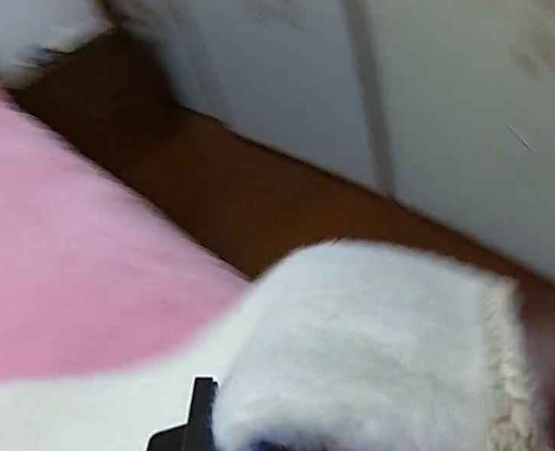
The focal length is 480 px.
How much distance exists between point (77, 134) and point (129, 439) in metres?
1.52

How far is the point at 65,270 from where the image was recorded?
0.38m

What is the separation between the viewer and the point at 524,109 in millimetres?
702

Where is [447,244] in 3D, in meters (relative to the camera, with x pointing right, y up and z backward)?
(0.385, -0.036, -1.020)

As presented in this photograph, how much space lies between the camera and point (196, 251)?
0.38 meters

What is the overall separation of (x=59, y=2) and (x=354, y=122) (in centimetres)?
139.6

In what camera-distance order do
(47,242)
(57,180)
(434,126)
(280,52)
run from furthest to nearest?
(280,52) > (434,126) > (57,180) > (47,242)

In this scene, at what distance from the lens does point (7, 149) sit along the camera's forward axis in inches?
28.22

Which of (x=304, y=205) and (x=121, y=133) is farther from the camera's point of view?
(x=121, y=133)

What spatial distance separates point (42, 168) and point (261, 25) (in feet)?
2.46

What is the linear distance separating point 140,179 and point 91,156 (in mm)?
198

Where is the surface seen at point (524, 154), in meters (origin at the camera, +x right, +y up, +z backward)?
(0.442, 0.133, -0.756)

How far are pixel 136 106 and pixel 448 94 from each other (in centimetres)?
119.3

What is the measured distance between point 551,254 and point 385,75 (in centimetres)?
49.1

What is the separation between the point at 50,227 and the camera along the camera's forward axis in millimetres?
454

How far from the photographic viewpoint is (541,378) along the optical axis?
73.2 centimetres

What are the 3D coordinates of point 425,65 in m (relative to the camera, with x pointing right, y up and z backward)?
(0.280, 0.302, -0.824)

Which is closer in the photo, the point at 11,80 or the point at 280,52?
the point at 280,52

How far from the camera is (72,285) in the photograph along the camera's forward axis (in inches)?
14.27

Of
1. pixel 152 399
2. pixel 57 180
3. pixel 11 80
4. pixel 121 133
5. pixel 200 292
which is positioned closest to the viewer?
pixel 152 399

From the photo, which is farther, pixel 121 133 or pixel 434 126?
pixel 121 133

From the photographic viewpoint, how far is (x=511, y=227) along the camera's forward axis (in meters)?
0.89

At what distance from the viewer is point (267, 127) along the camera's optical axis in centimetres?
145.0
